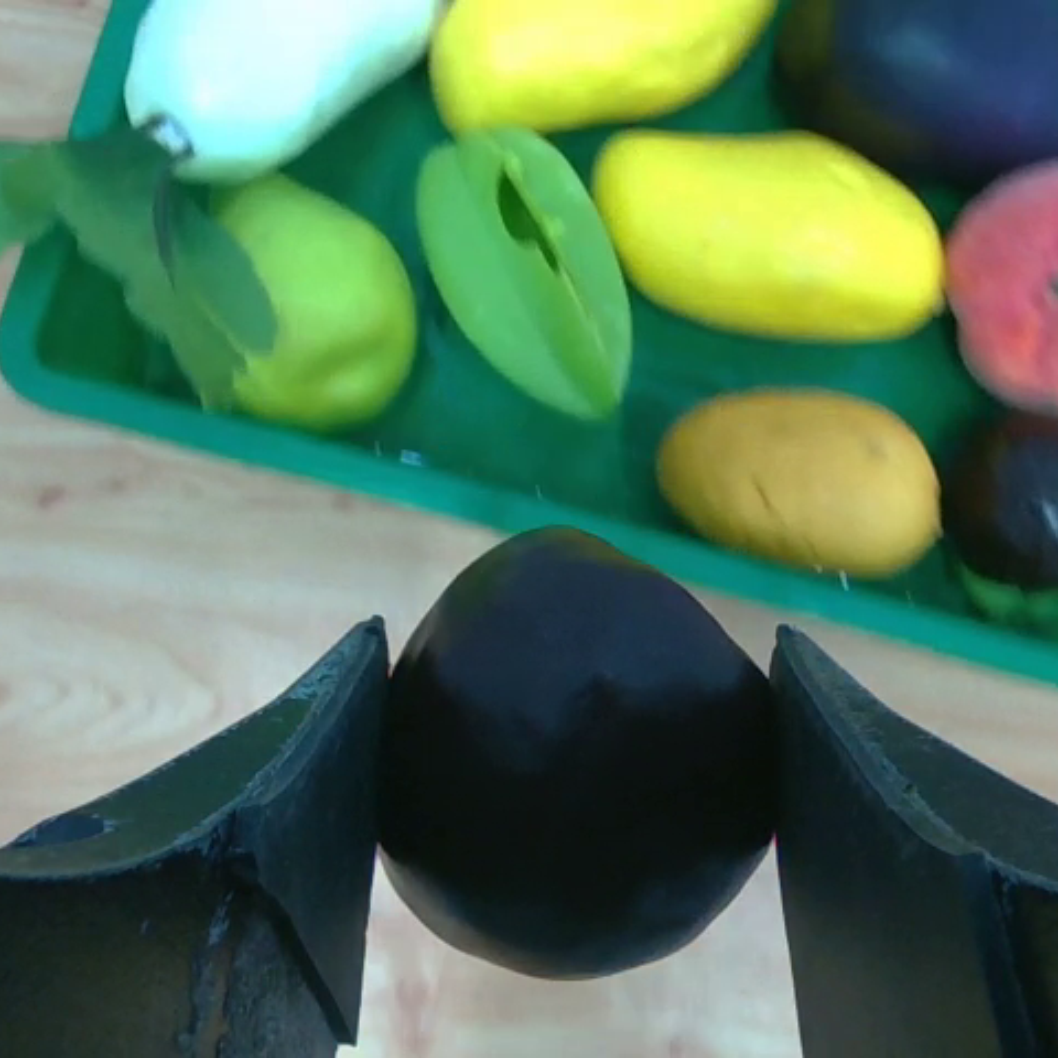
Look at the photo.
(1) Moving the yellow fruit near (776, 241) toward the dark round fruit near (576, 743): up or down, as seen in the picture?
Solution: down
(2) The yellow fruit near (776, 241) is fixed in place. Closer to the camera or farther from it: which way does the dark round fruit near (576, 743) have to go to reach it?
Solution: farther
(3) Does the dark round fruit near (576, 743) have a width smaller than 0.1 m? Reply YES or NO.
Solution: YES
(4) Which direction, right or left, would a robot push the yellow fruit near (776, 241) to get it to the dark round fruit near (576, 743)?
Solution: left
(5) Is the yellow fruit near (776, 241) narrow enough for fingers limited to a 0.2 m opening? Reply YES or NO.
Solution: YES
